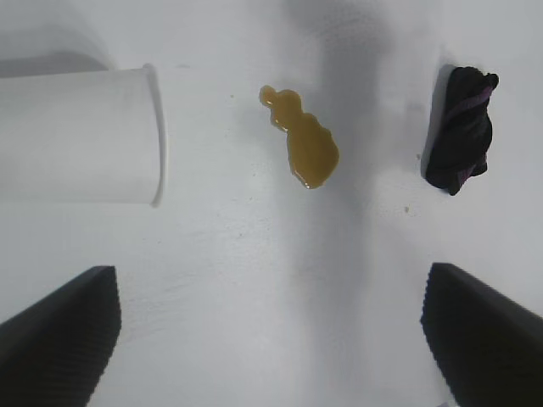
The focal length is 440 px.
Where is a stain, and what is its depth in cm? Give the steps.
Pixel: (314, 153)
Edge pixels: (283, 89), (324, 182)
Span in pixels = √((324 - 283)² + (182 - 89)²) = 102 px
Real span ≈ 7.5 cm
Distance = focal length · real span / span in pixels = 440 · 7.5 / 102 = 32.4 cm
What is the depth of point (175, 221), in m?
0.27
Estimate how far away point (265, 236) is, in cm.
30.7
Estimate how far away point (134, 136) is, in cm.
24.6
